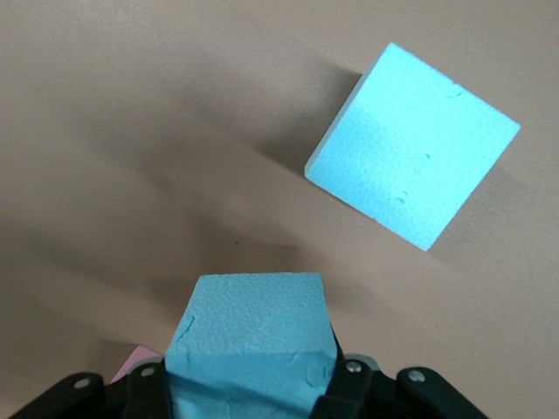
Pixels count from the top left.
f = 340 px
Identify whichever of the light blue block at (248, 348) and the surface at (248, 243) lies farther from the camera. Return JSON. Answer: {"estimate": "surface at (248, 243)"}
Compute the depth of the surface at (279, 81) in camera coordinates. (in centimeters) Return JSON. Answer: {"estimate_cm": 18.4}
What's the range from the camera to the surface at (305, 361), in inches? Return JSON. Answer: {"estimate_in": 4.4}
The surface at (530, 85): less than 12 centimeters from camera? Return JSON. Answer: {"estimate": false}
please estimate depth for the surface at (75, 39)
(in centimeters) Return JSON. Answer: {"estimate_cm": 18.7}
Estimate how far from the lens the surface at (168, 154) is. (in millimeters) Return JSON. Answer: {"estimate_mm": 196}
